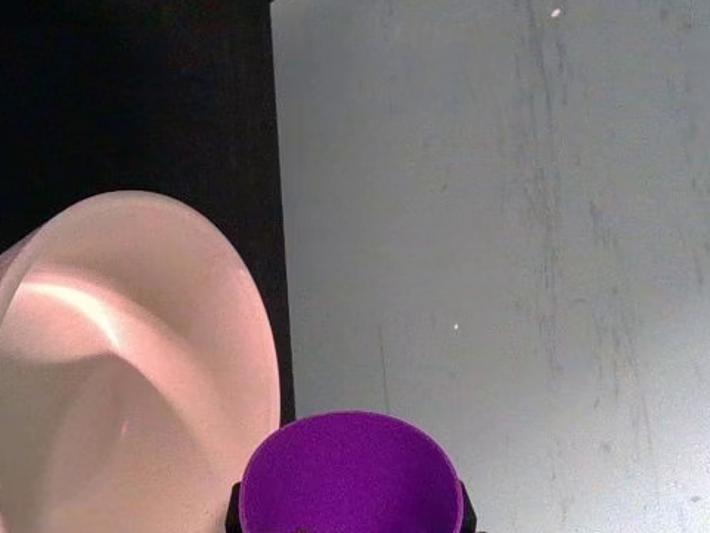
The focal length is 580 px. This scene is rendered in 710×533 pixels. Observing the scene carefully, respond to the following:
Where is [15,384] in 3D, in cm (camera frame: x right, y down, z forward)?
(-12.1, 4.2, 19.6)

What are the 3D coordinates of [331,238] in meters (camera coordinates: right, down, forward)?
(-0.030, -0.034, 0.721)

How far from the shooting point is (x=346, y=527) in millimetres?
161

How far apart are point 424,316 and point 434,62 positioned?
0.965 ft

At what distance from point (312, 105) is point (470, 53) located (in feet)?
0.66

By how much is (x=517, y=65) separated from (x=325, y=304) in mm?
345

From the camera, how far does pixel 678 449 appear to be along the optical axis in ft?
1.84

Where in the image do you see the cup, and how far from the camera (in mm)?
(344, 501), 159 mm

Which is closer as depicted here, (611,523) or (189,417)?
(189,417)

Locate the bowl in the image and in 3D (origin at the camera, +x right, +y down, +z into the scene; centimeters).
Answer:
[86, 406], at (-10.9, 5.7, 22.4)

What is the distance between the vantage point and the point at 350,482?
15.9 centimetres

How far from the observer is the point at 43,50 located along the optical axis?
0.801 ft

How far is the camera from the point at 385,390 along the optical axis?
2.221 ft

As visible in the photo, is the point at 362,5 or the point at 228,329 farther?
the point at 362,5

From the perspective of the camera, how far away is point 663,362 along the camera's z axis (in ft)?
1.88

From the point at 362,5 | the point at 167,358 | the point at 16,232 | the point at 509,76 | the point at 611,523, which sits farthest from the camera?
the point at 362,5

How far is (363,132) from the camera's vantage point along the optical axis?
0.72m

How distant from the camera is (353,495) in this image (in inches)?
6.25

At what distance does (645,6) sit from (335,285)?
0.43 m
